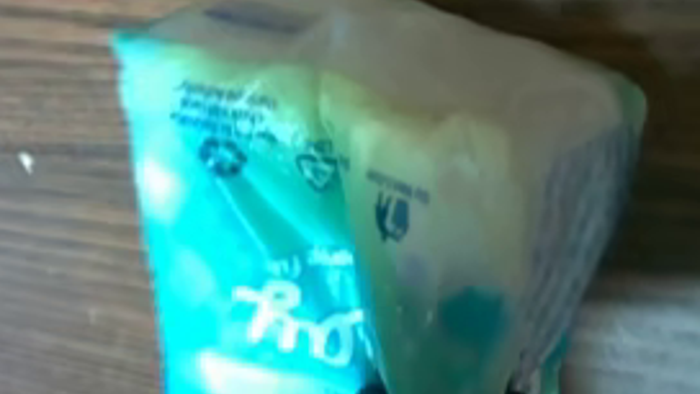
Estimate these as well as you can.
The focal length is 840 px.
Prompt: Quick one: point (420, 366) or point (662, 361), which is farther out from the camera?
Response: Point (662, 361).

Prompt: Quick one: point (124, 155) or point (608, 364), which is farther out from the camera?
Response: Point (124, 155).

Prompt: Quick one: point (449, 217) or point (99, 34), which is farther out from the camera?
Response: Point (99, 34).

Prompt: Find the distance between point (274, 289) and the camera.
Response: 9.2 cm.

